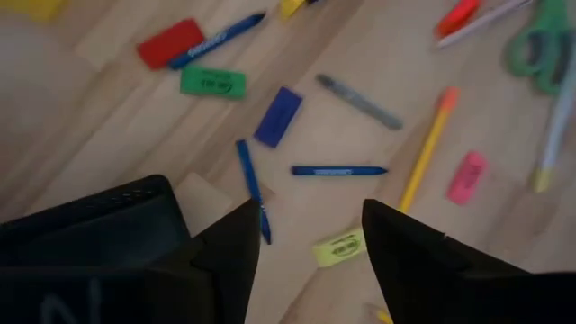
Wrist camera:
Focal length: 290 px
- Is a rightward move in the image the correct choice for getting from the green eraser near (213, 83) to the yellow eraser near (339, 247)?
(A) no
(B) yes
- (B) yes
- Cutting away the image from the top down, is the green eraser near (213, 83) gone before the yellow eraser near (339, 247)?
(A) no
(B) yes
- (B) yes
- If I exchange the positions of the green eraser near (213, 83) and the yellow eraser near (339, 247), which way does the green eraser near (213, 83) travel in this photo, right or left?
(A) right
(B) left
- (A) right
